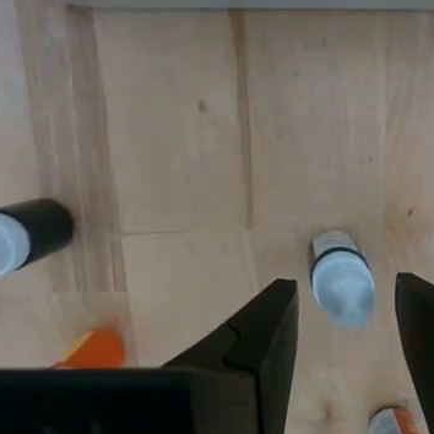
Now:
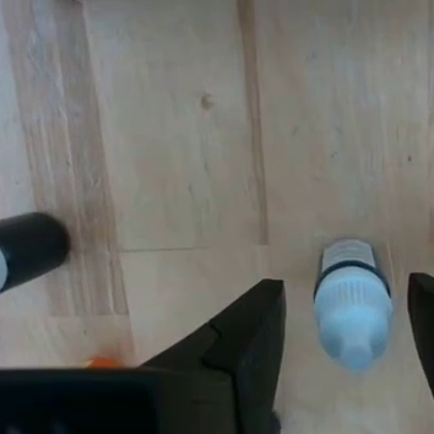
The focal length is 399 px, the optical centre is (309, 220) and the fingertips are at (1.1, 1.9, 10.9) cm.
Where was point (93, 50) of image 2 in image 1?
[102, 58]
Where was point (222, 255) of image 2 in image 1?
[213, 238]
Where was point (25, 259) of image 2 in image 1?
[41, 239]
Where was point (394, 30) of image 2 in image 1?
[359, 55]
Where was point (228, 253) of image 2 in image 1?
[219, 236]
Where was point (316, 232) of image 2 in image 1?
[295, 219]
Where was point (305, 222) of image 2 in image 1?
[286, 211]
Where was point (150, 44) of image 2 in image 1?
[154, 56]
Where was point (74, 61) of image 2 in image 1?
[83, 64]
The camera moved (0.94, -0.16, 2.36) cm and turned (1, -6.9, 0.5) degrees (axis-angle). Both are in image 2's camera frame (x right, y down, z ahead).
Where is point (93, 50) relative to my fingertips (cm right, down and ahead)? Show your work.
Match in image 1: (102, 58)
Lens distortion: small
Without the rotation = (102, 58) rotated by (-1, 6.9, -0.5) degrees = (160, 76)
Parallax in x = 160 - 93 = 67 px
Pixels from centre = 160 - 309 = -149 px
Depth = (focal length * move right - pixels from centre * move ahead) / parallax = (399 * 0.94 - (-149) * 2.36) / 67 = (375.06 - (-351.64)) / 67 = 726.7 / 67 = 10.8 cm
Right of the camera = (x - centre x) * depth / focal length = (93 - 309) * 10.8 / 399 = -5.8 cm
Down from the camera = (y - centre y) * depth / focal length = (50 - 220) * 10.8 / 399 = -4.6 cm
From the fingertips = (right, down, depth) - fingertips = (-5.8, -4.6, 10.8) - (1.1, 1.9, 10.9) = (-6.9, -6.5, -0.1) cm
Would closing now pinch that exact spot? no
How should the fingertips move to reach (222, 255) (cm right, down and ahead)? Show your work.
Match in image 1: (213, 238)
Lens distortion: small
Without the rotation = (213, 238) rotated by (-1, 6.9, -0.5) degrees = (263, 245)
Parallax in x = 263 - 222 = 41 px
Pixels from centre = 263 - 309 = -46 px
Depth = (focal length * move right - pixels from centre * move ahead) / parallax = (399 * 0.94 - (-46) * 2.36) / 41 = (375.06 - (-108.56)) / 41 = 483.62 / 41 = 11.8 cm
Right of the camera = (x - centre x) * depth / focal length = (222 - 309) * 11.8 / 399 = -2.6 cm
Down from the camera = (y - centre y) * depth / focal length = (255 - 220) * 11.8 / 399 = 1.0 cm
From the fingertips = (right, down, depth) - fingertips = (-2.6, 1.0, 11.8) - (1.1, 1.9, 10.9) = (-3.7, -0.9, 0.9) cm
Would closing now pinch that exact spot? maybe
